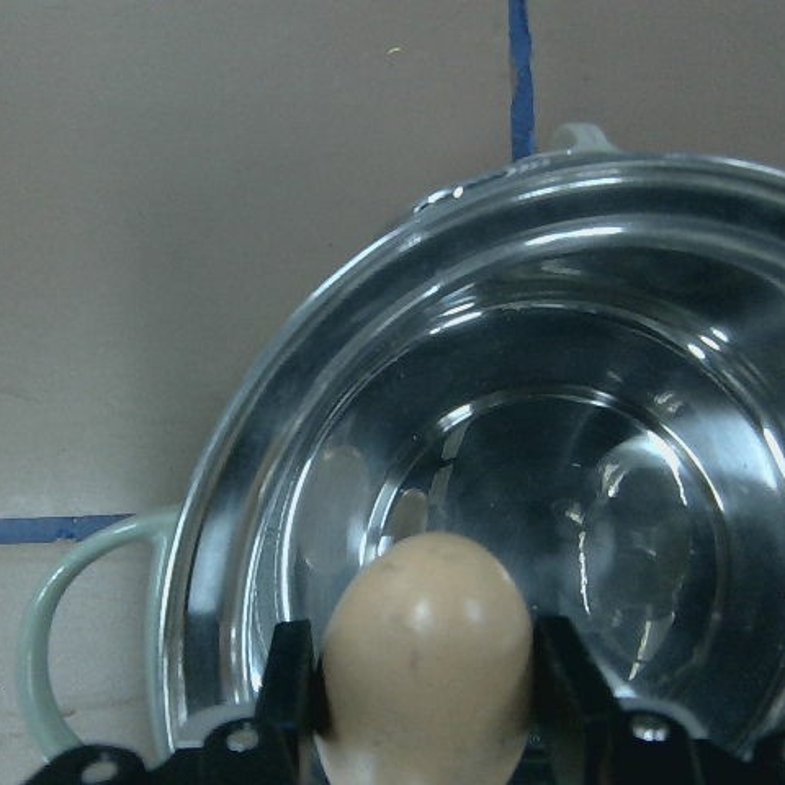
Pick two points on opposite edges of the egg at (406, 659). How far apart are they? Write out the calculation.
True size ≈ 3.9 cm
Opposite edges: (322, 659), (530, 659)
Size in pixels = 530 - 322 = 208 px
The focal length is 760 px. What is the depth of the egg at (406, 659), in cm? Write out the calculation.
Distance = focal length * true size / size in pixels = 760 * 3.9 / 208 = 14.2 cm
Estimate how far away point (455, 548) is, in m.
0.15
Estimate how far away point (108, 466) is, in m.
0.29
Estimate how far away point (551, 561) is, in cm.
26.3
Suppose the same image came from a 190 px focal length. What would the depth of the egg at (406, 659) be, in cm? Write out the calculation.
Distance = focal length * true size / size in pixels = 190 * 3.9 / 208 = 3.6 cm
